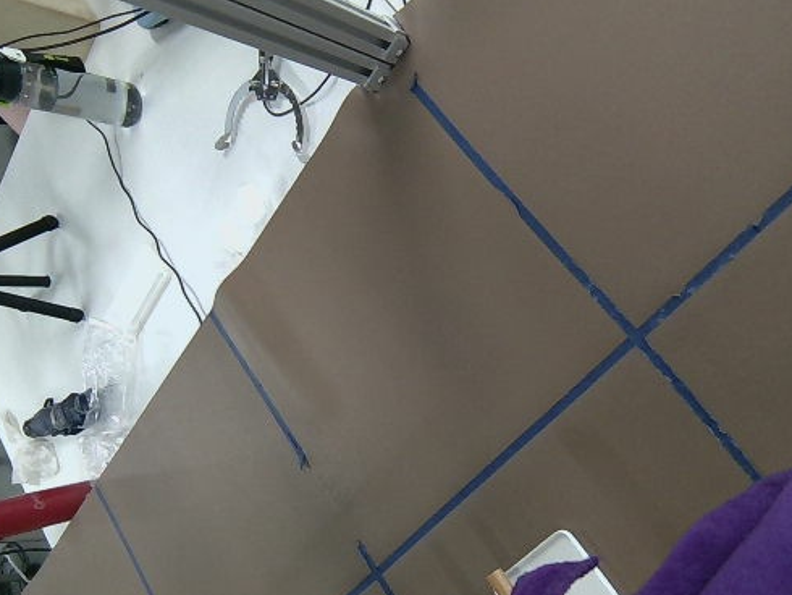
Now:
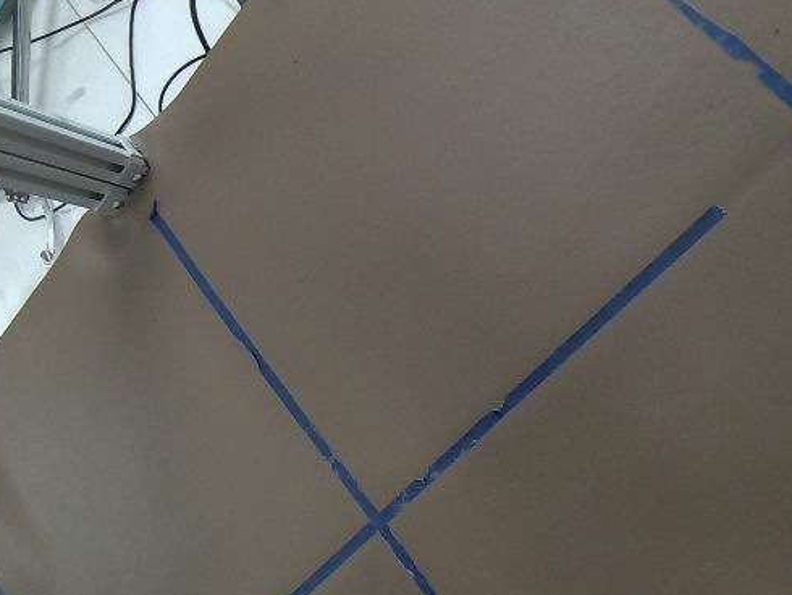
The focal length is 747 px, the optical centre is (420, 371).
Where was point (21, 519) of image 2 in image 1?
[302, 365]
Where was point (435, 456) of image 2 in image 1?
[693, 273]
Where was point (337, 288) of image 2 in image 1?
[593, 132]
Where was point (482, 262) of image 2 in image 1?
[741, 90]
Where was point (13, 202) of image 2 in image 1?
[262, 101]
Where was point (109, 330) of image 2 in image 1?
[375, 195]
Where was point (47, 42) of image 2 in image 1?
out of view
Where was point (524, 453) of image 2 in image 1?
[783, 262]
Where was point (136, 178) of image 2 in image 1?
[398, 54]
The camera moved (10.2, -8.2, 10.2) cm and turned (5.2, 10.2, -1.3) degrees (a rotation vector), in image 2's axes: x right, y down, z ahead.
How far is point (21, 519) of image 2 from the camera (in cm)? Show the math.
Same point in image 1: (302, 365)
Lens distortion: small
Corrected for the turn = (302, 365) rotated by (-5.2, -10.2, 1.3) degrees = (159, 430)
Parallax in x = 159 - 21 = 138 px
Pixels from centre = 159 - 420 = -261 px
Depth = (focal length * move right - pixels from centre * move ahead) / parallax = (747 * 10.2 - (-261) * 10.2) / 138 = (7619.4 - (-2662.2)) / 138 = 10281.6 / 138 = 74.5 cm
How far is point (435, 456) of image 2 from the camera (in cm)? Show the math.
Same point in image 1: (693, 273)
Lens distortion: small
Corrected for the turn = (693, 273) rotated by (-5.2, -10.2, 1.3) degrees = (550, 349)
Parallax in x = 550 - 435 = 115 px
Pixels from centre = 550 - 420 = 130 px
Depth = (focal length * move right - pixels from centre * move ahead) / parallax = (747 * 10.2 - 130 * 10.2) / 115 = (7619.4 - 1326) / 115 = 6293.4 / 115 = 54.7 cm
